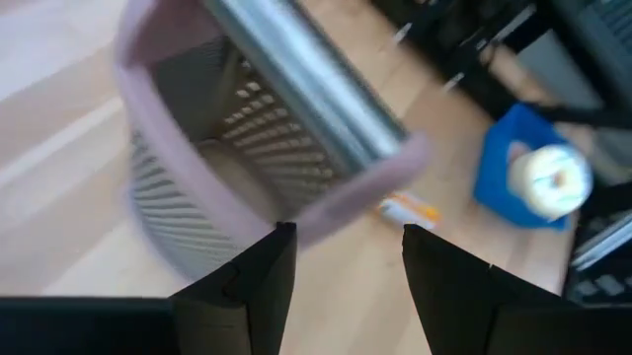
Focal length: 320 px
Measured from the camera, the closer of the surface at (396, 257) and the surface at (460, 204) is the surface at (396, 257).
Measured from the camera, the closer of the surface at (75, 217) and the surface at (430, 25) is the surface at (75, 217).
Measured from the camera, the closer of the surface at (423, 120) and the surface at (0, 131) is the surface at (0, 131).
